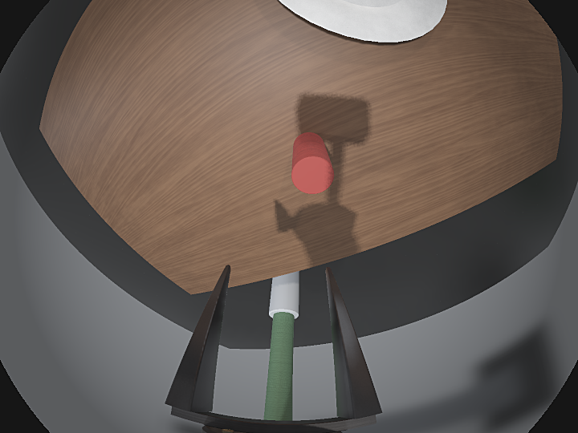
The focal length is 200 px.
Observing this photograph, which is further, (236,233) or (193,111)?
(236,233)

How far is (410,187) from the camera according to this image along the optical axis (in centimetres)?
27.8

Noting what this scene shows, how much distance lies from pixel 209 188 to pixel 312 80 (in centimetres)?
21.5

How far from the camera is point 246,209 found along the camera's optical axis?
0.322 m

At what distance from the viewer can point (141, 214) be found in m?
0.340

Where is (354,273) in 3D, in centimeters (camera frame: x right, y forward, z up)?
(66.0, 189.8, -57.1)

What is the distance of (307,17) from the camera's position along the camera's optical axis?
13.4 cm

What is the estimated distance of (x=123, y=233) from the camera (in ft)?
1.266

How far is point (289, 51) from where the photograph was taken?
17.3cm

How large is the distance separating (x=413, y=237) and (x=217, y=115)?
1.824 meters

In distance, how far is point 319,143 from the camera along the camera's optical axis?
0.211m

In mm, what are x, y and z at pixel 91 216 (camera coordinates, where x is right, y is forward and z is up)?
(-2353, 1572, 5)

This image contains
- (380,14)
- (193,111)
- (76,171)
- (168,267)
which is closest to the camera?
(380,14)

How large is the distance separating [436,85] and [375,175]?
164 mm

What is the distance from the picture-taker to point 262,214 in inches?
12.88

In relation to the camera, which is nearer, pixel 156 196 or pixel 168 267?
pixel 156 196

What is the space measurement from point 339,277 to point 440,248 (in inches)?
44.35

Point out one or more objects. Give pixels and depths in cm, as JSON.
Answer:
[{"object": "cylinder", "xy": [311, 164], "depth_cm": 17.9}]
